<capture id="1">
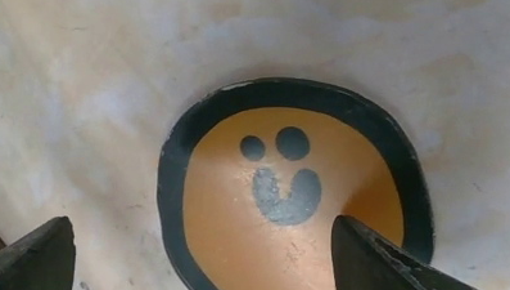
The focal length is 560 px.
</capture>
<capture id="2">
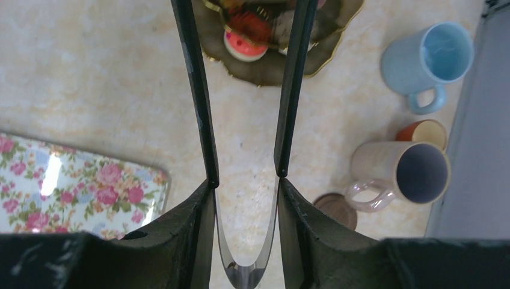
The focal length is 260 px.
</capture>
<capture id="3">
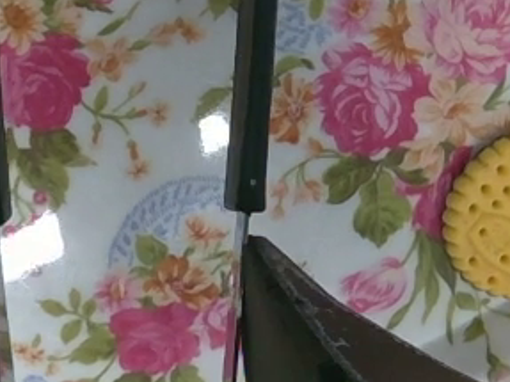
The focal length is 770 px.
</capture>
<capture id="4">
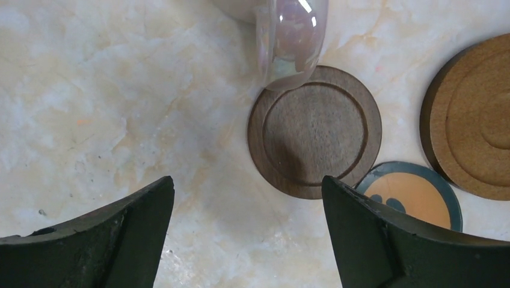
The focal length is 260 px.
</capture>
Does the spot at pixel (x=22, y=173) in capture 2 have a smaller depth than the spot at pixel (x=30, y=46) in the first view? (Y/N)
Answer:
N
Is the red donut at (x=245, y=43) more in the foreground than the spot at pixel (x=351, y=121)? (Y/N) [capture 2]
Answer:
Y
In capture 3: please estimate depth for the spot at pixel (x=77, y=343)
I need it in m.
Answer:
0.212
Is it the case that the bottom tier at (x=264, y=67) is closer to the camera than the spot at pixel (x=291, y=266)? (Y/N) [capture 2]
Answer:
N
